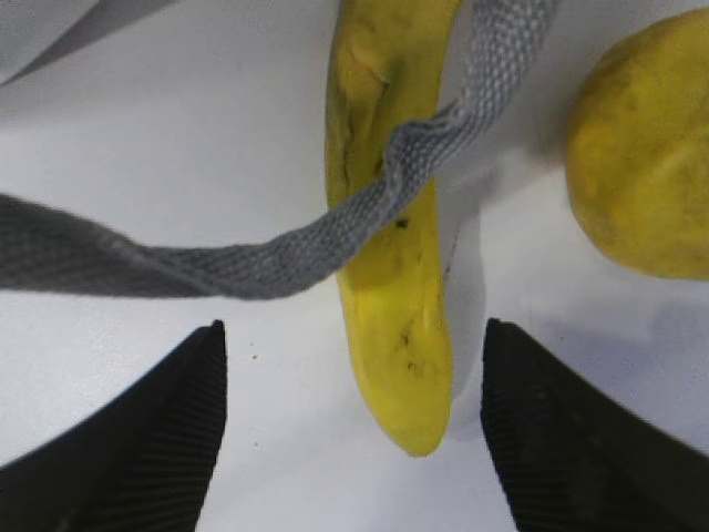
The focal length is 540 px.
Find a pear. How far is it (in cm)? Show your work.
Location: (648, 156)
Endpoints: (638, 32), (638, 272)
Apparent size = 272 - 32 = 240 px
True size: about 6.7 cm
Distance = focal length * true size / apparent size = 540 * 6.7 / 240 = 15.1 cm
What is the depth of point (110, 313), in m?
0.207
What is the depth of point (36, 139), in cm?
19.7
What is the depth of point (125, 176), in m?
0.198
